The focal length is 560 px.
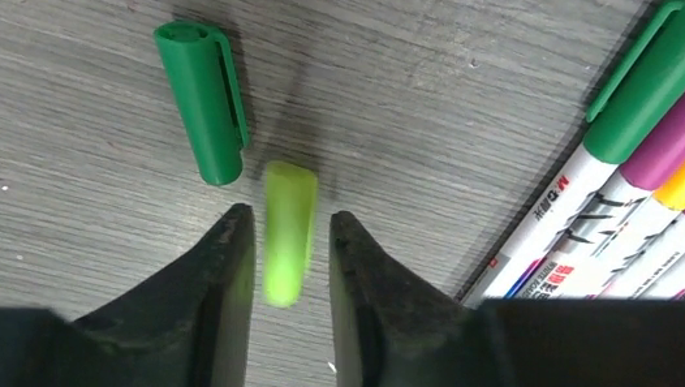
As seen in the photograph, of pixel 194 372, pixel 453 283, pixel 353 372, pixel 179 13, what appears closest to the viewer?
pixel 194 372

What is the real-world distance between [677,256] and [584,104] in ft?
0.19

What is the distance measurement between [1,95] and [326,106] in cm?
7.9

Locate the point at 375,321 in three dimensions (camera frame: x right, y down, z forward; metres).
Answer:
(0.004, 0.017, 0.077)

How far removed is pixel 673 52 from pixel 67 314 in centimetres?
19.4

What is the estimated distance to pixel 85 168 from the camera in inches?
5.77

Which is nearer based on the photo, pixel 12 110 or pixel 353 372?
pixel 353 372

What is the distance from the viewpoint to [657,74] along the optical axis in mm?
126

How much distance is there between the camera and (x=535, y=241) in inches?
6.36

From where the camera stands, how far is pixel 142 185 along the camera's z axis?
0.498ft

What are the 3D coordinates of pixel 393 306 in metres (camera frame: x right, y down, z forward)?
(0.007, 0.016, 0.083)

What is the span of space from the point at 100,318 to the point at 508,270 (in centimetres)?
12.4

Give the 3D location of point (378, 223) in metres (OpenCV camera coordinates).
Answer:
(0.010, 0.008, 0.167)

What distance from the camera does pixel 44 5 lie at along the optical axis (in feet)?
0.38

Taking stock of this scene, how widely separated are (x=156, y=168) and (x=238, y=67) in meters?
0.04

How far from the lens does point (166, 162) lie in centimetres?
14.6

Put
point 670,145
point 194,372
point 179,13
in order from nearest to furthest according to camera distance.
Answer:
point 194,372, point 179,13, point 670,145

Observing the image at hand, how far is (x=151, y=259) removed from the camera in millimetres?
173

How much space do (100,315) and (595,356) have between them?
2.58 inches

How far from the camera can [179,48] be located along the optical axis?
0.364ft

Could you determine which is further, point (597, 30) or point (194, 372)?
point (597, 30)

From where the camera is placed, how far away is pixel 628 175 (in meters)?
0.15
